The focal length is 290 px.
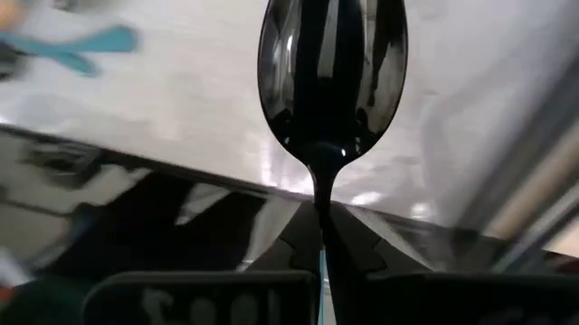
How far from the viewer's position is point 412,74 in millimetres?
215

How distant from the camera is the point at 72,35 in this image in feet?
0.836

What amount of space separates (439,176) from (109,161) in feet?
1.171

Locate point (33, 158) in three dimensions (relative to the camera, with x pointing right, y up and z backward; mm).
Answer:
(-285, 7, -317)

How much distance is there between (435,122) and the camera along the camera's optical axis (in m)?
0.234

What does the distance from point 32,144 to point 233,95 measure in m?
0.277

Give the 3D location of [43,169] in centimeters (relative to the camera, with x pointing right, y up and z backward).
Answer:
(-26.4, -0.5, -30.7)

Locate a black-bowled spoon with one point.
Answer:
[330,81]

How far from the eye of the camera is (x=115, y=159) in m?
0.340

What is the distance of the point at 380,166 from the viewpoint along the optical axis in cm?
27.1

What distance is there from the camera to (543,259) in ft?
0.891

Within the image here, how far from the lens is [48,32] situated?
25.8 centimetres

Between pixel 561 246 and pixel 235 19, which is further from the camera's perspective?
pixel 561 246

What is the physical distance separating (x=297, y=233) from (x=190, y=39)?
215mm

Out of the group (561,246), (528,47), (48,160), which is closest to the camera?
(528,47)

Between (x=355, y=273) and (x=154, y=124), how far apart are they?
0.289 metres

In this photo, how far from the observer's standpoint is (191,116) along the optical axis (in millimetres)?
283

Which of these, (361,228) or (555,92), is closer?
(361,228)
